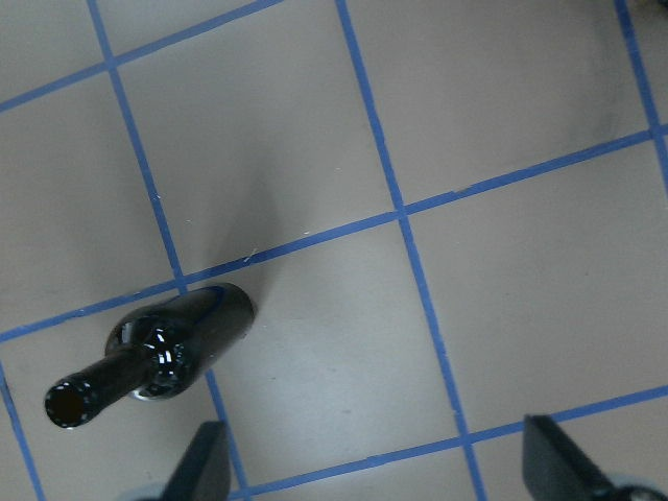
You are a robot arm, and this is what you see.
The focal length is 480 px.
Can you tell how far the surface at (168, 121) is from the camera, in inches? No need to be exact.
~20 inches

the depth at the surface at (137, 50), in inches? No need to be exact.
~19 inches

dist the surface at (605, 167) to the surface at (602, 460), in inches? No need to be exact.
~11 inches

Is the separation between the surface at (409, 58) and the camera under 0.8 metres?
yes

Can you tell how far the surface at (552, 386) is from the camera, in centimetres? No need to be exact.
~47 centimetres

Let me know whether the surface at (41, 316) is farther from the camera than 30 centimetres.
yes

